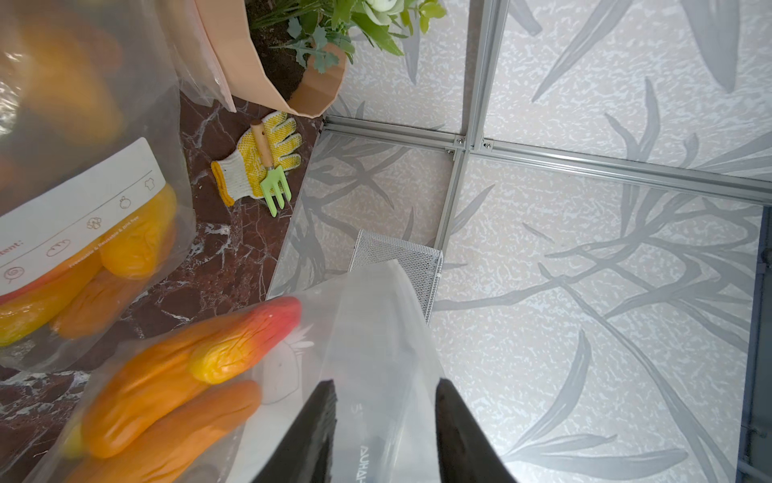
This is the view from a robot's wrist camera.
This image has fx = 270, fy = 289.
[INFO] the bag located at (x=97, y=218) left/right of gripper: left
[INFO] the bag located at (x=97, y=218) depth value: 9 inches
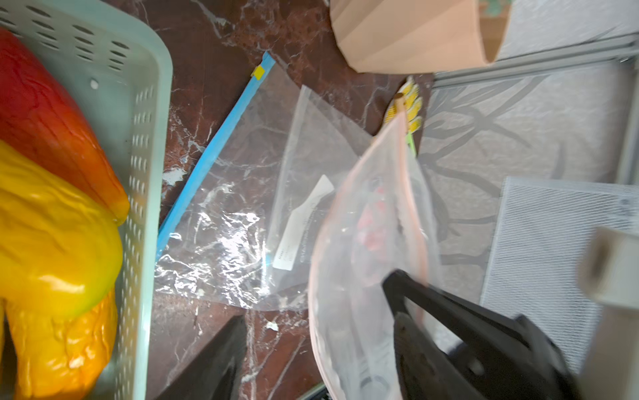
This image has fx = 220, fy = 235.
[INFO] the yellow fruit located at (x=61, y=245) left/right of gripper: left
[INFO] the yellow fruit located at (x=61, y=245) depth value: 4 inches
